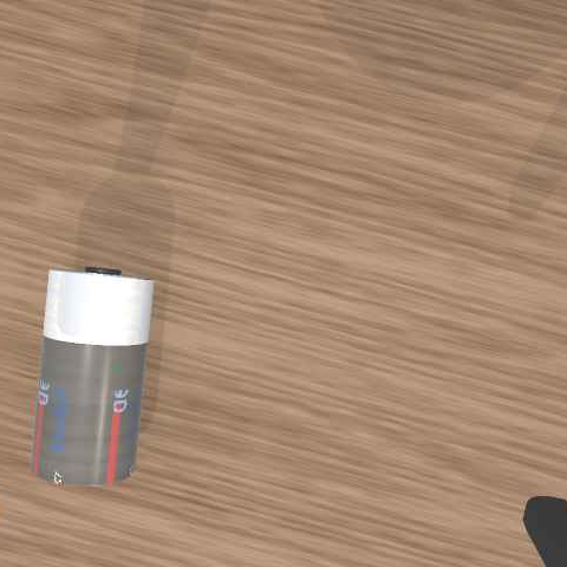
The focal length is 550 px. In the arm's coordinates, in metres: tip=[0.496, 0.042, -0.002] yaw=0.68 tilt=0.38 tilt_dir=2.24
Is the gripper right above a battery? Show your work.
Battery: pixel (91, 377)
Going straight down, the gripper lands at: (252, 423)
Error right in the image ≈ -0.037 m
Error up in the image ≈ 0.017 m
Image right, in the arm's axes = (cos(yaw), sin(yaw)) = (cos(0.68), sin(0.68)) = (0.778, 0.629)
Image up, in the arm's axes = (-sin(yaw), cos(yaw)) = (-0.629, 0.778)
Move = error right × image right + error up × image up = -0.037 × (0.778, 0.629) + 0.017 × (-0.629, 0.778) = (-0.039, -0.010) m
Target = tip + move = (0.496, 0.042) + (-0.039, -0.010) = (0.457, 0.032) m
Length of the move = √((-0.039)² + (-0.010)²) = 0.040 m
Lined up (within 0.02 m)? 0.040 ≥ 0.02, so no
